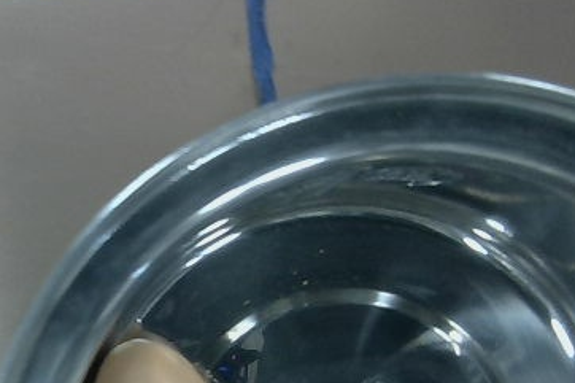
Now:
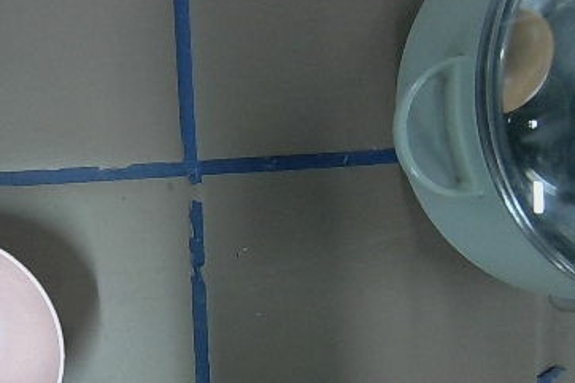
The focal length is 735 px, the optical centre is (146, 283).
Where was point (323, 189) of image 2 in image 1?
out of view
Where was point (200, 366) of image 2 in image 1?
out of view
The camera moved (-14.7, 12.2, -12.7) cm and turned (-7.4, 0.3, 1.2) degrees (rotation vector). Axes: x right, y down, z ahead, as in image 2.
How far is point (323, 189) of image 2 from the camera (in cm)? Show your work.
In image 1: out of view, so can't triangulate
Estimated depth ≈ 49.3 cm
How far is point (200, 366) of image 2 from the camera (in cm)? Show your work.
In image 1: out of view, so can't triangulate
Estimated depth ≈ 51.1 cm
